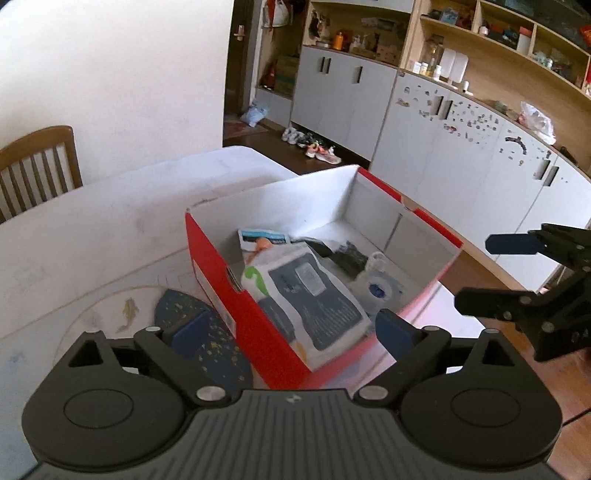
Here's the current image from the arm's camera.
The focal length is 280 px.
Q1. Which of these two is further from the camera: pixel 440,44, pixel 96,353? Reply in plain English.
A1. Looks like pixel 440,44.

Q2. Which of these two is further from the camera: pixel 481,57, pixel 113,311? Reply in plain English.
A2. Looks like pixel 481,57.

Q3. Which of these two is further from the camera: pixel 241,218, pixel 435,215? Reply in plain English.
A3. Looks like pixel 435,215.

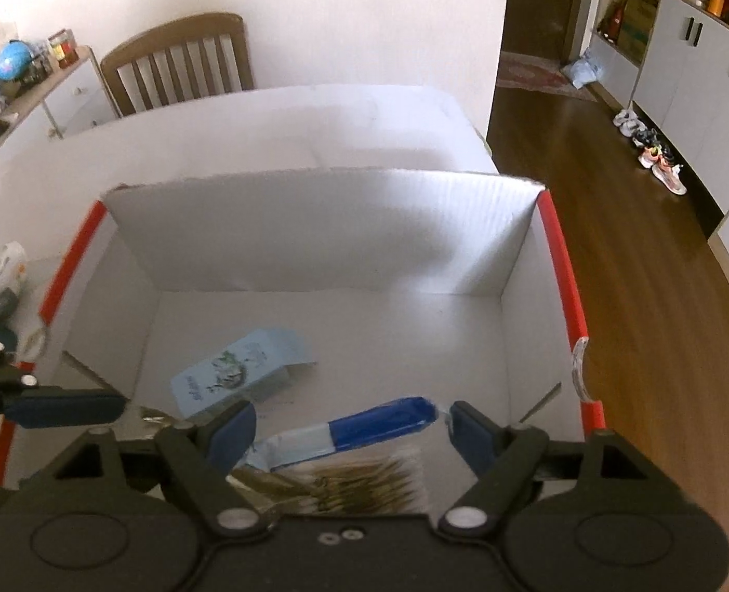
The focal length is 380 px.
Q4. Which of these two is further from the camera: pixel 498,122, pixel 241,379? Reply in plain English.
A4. Looks like pixel 498,122.

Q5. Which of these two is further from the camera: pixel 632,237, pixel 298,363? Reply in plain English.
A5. Looks like pixel 632,237.

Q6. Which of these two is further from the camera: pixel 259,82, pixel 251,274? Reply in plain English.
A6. Looks like pixel 259,82.

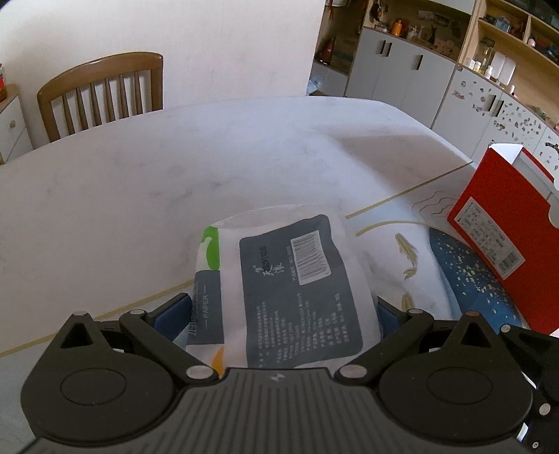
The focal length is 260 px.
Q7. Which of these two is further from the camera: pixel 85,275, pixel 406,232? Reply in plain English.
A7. Looks like pixel 406,232.

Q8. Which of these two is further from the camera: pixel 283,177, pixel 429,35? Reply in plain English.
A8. Looks like pixel 429,35.

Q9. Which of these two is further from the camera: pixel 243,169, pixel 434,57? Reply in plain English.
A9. Looks like pixel 434,57.

